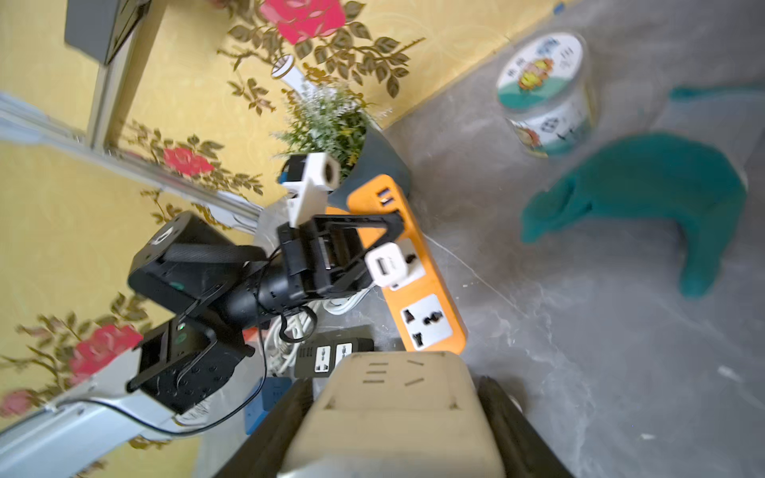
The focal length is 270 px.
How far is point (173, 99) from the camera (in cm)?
55.7
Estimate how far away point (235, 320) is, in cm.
24.3
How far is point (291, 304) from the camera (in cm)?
23.9
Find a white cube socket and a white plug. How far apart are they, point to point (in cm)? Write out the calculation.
White cube socket: pixel (397, 413), depth ≈ 7.1 cm
White plug: pixel (387, 265), depth ≈ 18.8 cm
Difference across the image ≈ 2.6 cm
Depth difference = 18.8 - 7.1 = 11.7 cm
Total distance = √(difference across the image² + depth difference²) = √(2.6² + 11.7²) = 12.0 cm
